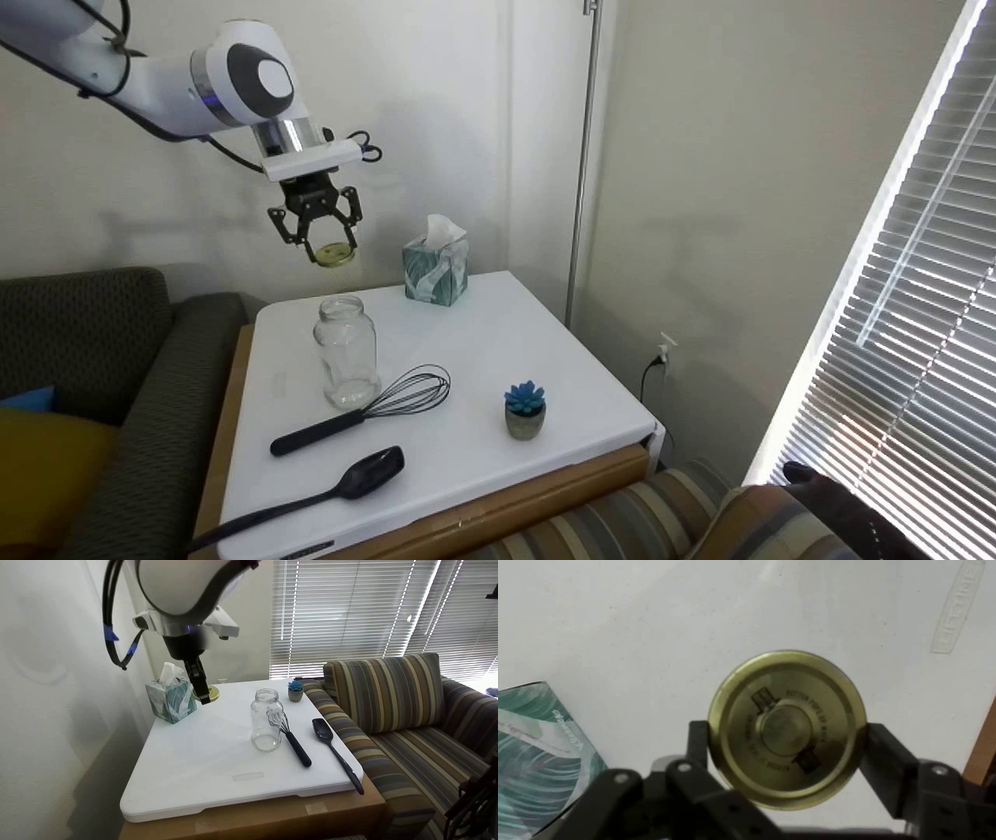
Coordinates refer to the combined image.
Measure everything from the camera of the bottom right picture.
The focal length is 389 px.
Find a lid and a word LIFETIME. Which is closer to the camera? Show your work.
Lid: pixel (786, 731), depth ≈ 16.2 cm
Word LIFETIME: pixel (959, 605), depth ≈ 30.9 cm
Comparison: 16.2 < 30.9
Answer: lid
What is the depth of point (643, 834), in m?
0.113
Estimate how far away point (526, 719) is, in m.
0.330
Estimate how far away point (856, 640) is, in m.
0.329
